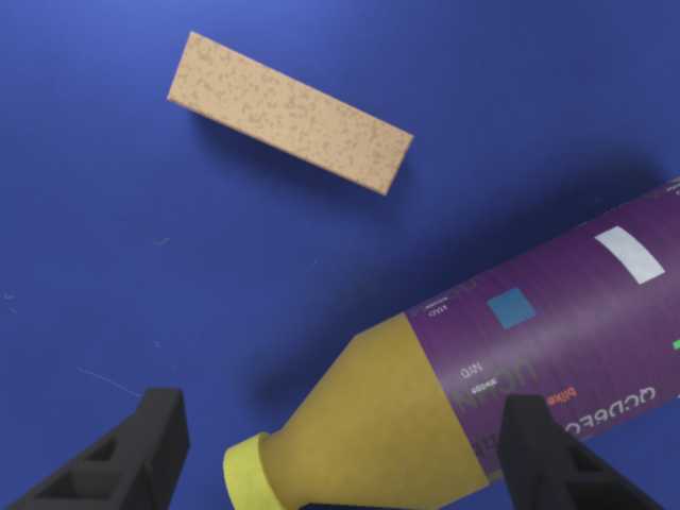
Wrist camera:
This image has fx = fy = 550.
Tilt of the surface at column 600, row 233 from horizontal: 84 deg
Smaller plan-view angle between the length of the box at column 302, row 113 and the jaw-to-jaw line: 24 deg
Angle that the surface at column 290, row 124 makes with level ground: 0 deg
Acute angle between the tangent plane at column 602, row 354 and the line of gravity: 70 deg
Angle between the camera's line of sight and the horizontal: 72 deg
